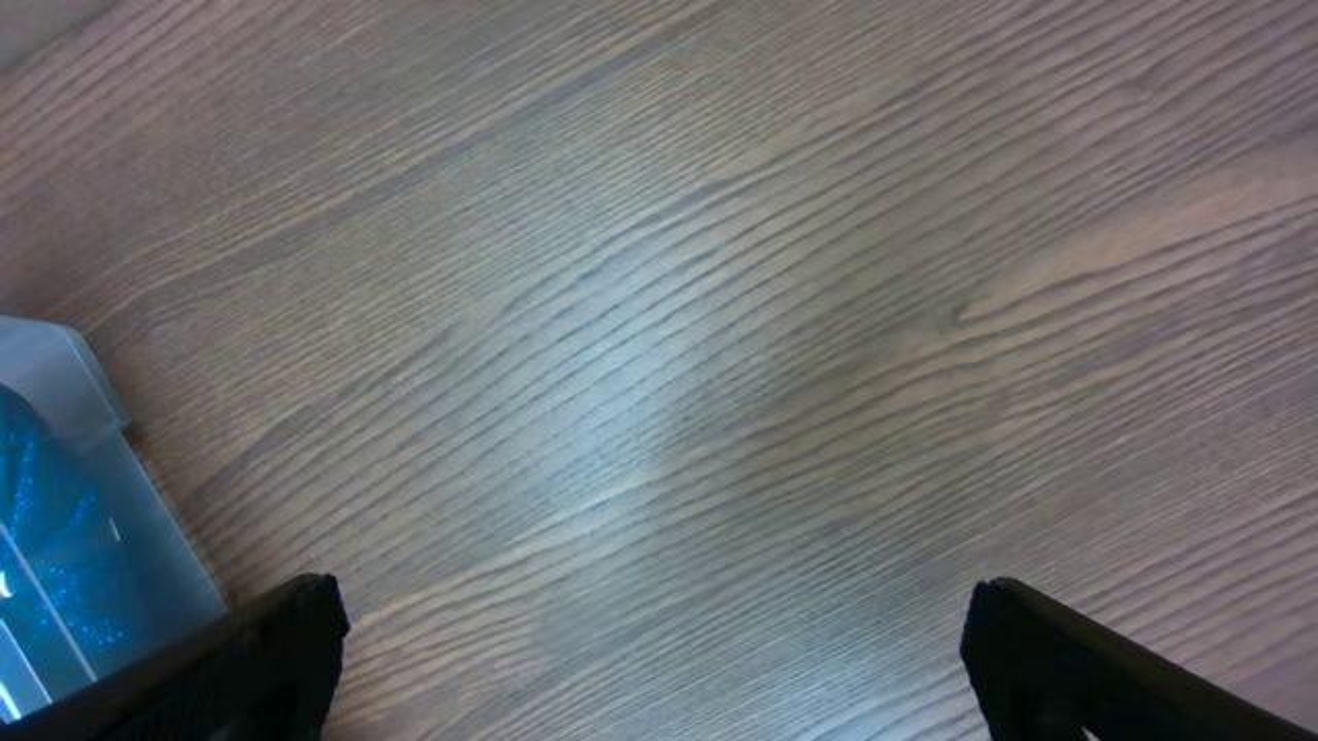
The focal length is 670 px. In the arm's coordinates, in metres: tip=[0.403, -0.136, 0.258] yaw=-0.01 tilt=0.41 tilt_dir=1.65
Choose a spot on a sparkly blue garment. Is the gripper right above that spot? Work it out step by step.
Sparkly blue garment: pixel (56, 523)
Where the gripper would land: (675, 422)
Error right in the image ≈ -0.295 m
Error up in the image ≈ -0.046 m
Image right, in the arm's axes = (cos(yaw), sin(yaw)) = (cos(-0.01), sin(-0.01)) = (1.000, -0.010)
Image up, in the arm's axes = (-sin(yaw), cos(yaw)) = (0.010, 1.000)
Move = error right × image right + error up × image up = -0.295 × (1.000, -0.010) + (-0.046) × (0.010, 1.000) = (-0.295, -0.043) m
Goal = tip + move = (0.403, -0.136) + (-0.295, -0.043) = (0.108, -0.179) m
Length of the move = √((-0.295)² + (-0.043)²) = 0.298 m
Lined up (within 0.02 m)? 0.298 ≥ 0.02, so no
